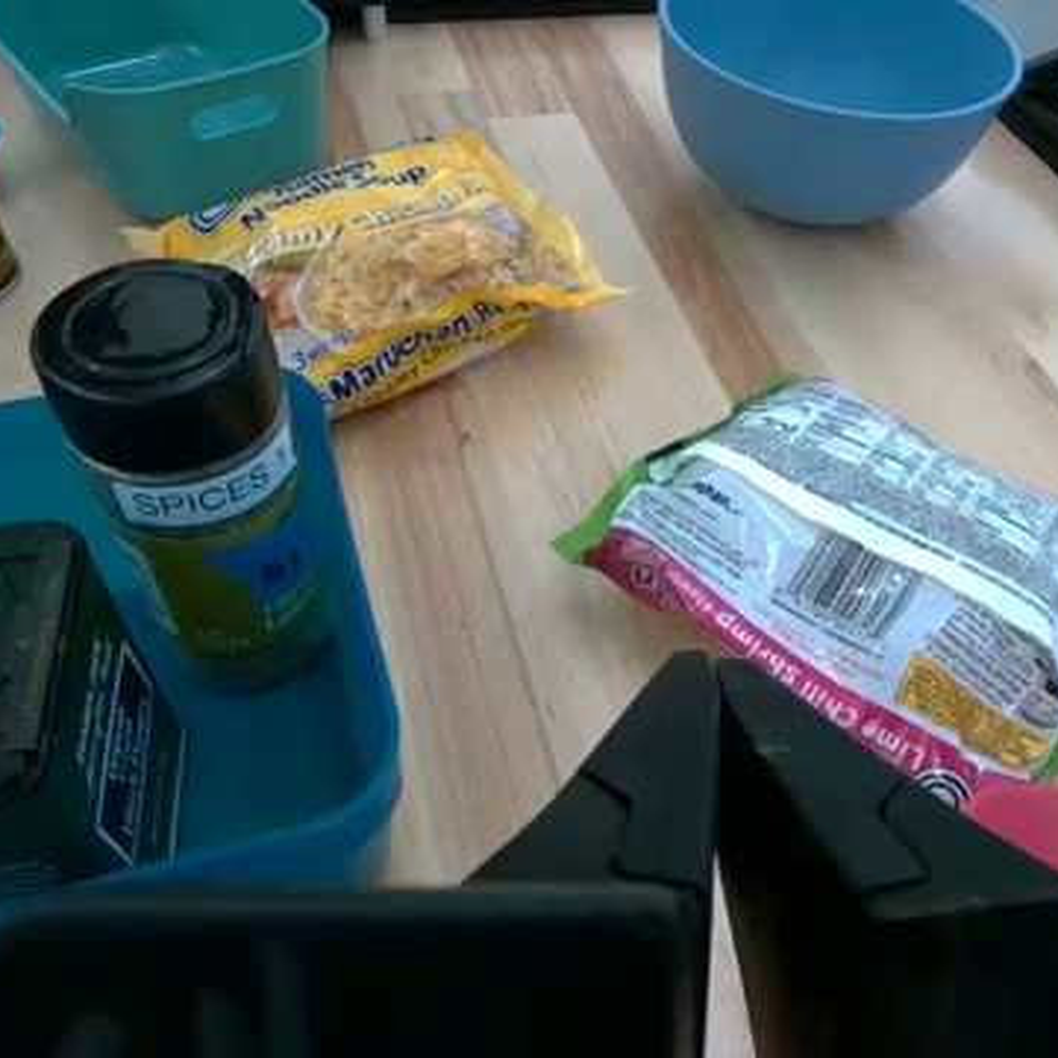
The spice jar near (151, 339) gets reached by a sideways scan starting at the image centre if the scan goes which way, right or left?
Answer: Left
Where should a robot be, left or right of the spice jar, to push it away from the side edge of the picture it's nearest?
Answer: Left
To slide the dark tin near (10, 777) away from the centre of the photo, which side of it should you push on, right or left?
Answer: Right
